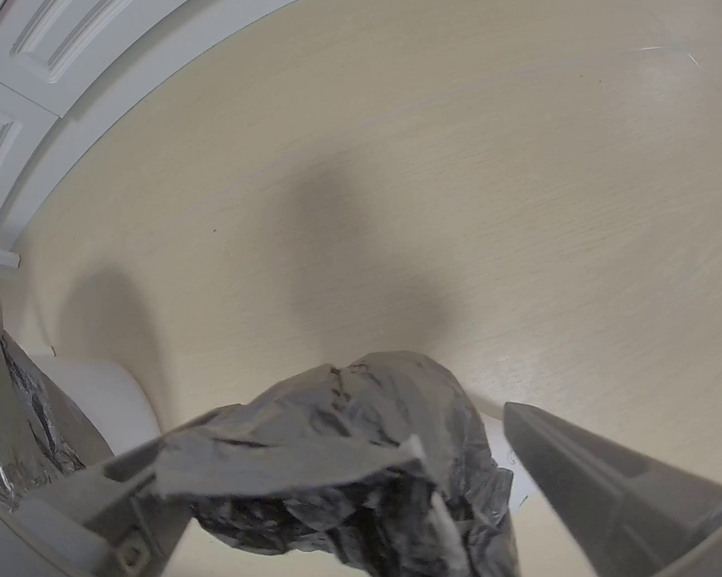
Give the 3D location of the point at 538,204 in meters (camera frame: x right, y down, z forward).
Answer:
(0.127, -0.059, 0.179)

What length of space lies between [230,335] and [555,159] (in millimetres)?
296

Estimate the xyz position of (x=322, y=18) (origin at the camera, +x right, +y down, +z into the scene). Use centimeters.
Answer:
(-4.8, -31.5, 25.4)

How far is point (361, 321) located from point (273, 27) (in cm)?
37.7

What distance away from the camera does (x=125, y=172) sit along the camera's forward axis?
30.9cm

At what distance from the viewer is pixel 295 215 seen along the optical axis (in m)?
0.228

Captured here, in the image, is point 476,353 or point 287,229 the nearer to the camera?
point 476,353

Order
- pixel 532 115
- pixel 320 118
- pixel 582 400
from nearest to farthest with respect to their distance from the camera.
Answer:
pixel 582 400, pixel 532 115, pixel 320 118

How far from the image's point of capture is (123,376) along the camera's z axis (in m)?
0.259

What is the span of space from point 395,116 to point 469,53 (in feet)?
0.335

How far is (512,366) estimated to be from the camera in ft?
0.571

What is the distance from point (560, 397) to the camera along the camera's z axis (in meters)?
0.163

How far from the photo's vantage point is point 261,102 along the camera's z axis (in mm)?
256

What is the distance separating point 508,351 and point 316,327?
136 mm

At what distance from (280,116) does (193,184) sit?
115 mm

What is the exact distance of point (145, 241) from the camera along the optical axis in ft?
0.909

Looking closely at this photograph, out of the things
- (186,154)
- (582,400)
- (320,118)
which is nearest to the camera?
(582,400)

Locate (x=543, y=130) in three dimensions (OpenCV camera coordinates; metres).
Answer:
(0.144, -0.123, 0.182)

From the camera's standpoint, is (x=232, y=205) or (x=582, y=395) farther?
(x=232, y=205)

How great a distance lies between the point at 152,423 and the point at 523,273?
1.192 ft

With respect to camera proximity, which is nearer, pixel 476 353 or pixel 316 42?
pixel 476 353

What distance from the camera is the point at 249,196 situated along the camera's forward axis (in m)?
0.243

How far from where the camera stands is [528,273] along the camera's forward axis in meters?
0.177
